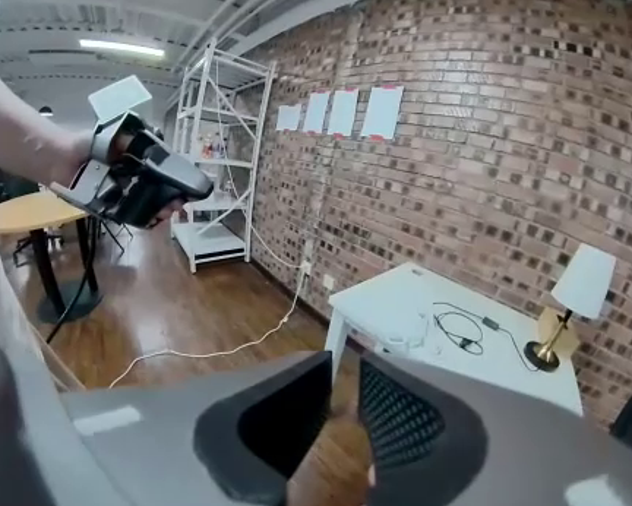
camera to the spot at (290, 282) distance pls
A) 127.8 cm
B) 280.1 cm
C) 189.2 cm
C) 189.2 cm

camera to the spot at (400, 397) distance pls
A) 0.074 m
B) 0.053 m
A) 0.074 m

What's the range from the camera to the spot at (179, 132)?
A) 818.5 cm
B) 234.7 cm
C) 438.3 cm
B) 234.7 cm

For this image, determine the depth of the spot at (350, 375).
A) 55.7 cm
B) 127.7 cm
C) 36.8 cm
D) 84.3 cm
B) 127.7 cm

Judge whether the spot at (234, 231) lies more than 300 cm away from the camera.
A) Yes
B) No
B) No

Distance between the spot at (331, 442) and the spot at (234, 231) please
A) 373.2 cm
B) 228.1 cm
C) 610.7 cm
B) 228.1 cm

